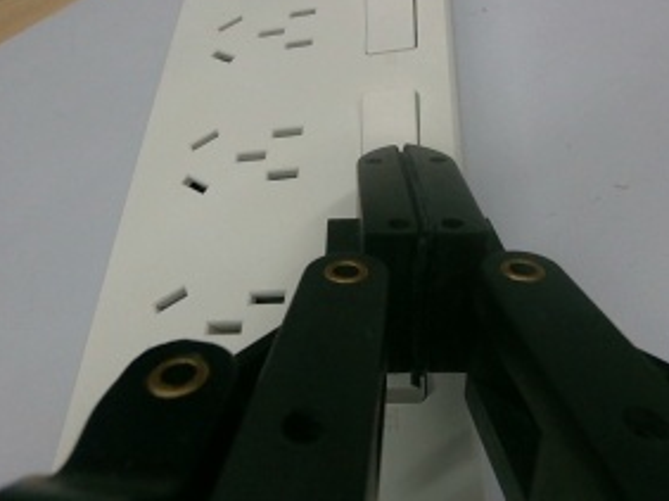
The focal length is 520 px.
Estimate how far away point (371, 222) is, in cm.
8.6
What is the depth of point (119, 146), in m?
0.181
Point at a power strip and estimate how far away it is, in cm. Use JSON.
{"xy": [255, 169], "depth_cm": 13.0}
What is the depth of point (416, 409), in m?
0.084
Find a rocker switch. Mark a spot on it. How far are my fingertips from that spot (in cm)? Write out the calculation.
Where the fingertips would meet: pixel (411, 225), depth ≈ 11.2 cm
Rocker switch: pixel (392, 124), depth ≈ 12.8 cm
Ahead = object depth − fingertip depth = 12.8 − 11.2 = 1.6 cm
Right of the fingertips ≈ -0.3 cm
Down from the fingertips ≈ -2.5 cm
Total distance = √(ahead² + right² + down²) = √(1.6² + (-0.3)² + (-2.5)²) = 3.0 cm
